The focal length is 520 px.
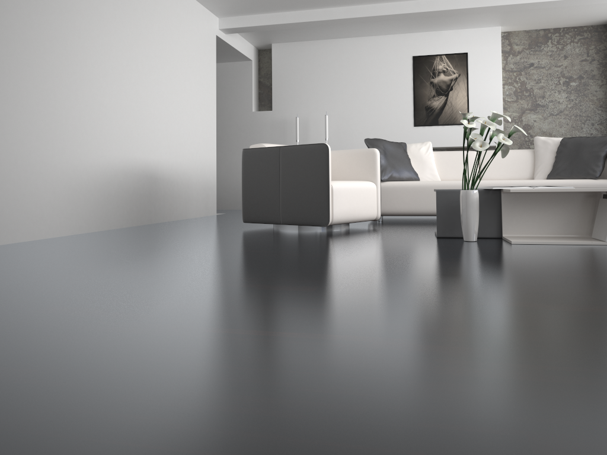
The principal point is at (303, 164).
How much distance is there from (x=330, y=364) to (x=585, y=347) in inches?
21.6

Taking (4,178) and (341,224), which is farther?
(341,224)

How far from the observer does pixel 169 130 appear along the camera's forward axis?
17.5 feet

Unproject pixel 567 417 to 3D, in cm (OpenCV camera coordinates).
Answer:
(39, 37, 77)

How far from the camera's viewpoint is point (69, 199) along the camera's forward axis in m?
3.83

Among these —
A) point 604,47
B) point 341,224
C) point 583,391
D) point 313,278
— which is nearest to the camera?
point 583,391

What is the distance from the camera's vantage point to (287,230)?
13.4 ft

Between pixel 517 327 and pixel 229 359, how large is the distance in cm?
70

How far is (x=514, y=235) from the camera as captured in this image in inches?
129

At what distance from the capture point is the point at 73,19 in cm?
392

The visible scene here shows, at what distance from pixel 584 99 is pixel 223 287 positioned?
22.4 feet

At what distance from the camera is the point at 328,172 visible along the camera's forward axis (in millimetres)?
3786

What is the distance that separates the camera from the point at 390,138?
7408 millimetres

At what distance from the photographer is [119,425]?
29.8 inches

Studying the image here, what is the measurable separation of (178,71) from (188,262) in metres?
3.55

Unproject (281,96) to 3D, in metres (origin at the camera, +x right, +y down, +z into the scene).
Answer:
(-0.32, -1.03, 7.81)

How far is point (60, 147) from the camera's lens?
12.3 ft

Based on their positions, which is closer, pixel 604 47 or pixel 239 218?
pixel 239 218

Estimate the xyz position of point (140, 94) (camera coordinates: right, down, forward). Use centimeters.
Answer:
(-150, -65, 482)

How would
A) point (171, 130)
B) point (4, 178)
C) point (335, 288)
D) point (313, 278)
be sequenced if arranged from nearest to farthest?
point (335, 288)
point (313, 278)
point (4, 178)
point (171, 130)

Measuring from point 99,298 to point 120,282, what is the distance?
10.8 inches

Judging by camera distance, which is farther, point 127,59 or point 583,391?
point 127,59

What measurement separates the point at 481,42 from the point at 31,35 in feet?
18.7
